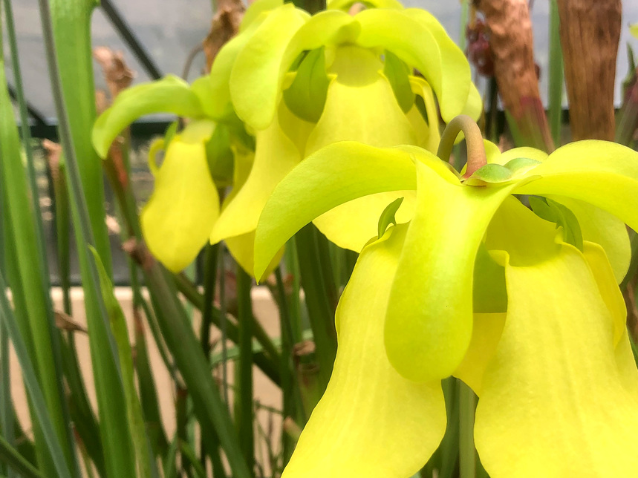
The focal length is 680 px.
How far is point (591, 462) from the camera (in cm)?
10.8
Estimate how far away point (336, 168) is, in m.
0.117
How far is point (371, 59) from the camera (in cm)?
16.9
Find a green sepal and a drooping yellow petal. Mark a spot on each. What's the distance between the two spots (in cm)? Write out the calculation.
Green sepal: at (145, 105), depth ≈ 20.1 cm
Drooping yellow petal: at (568, 413), depth ≈ 11.1 cm
Offset across the image ≈ 12.6 cm
Depth offset = 20.1 - 11.1 = 9.0 cm
Straight-line distance = √(offset across the image² + depth offset²) = √(12.6² + 9.0²) = 15.5 cm
